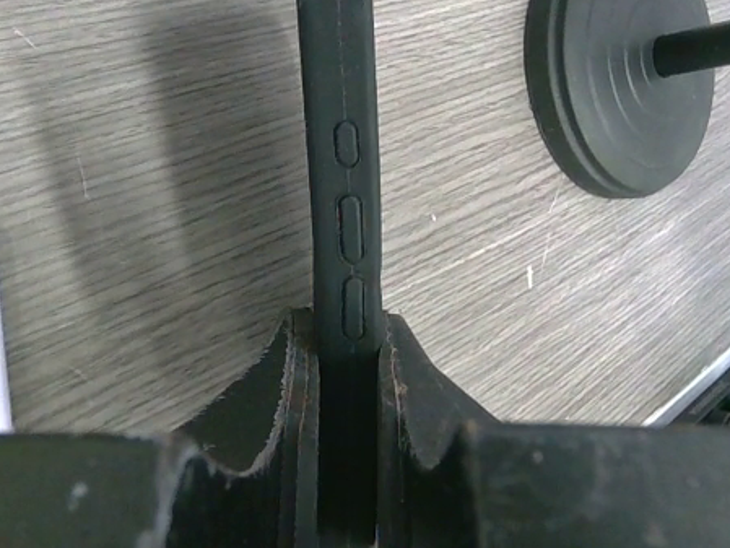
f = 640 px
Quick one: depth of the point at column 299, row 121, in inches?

Depth: 7.3 inches.

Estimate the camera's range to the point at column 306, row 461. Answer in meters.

About 0.092 meters.

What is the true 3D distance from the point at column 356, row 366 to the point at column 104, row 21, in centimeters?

About 10.7 centimeters, straight-line.

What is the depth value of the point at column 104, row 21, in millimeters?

I'd estimate 154 millimeters.

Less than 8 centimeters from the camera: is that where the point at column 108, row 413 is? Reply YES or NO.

NO.

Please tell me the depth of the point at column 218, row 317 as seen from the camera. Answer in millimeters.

176 millimeters, roughly.

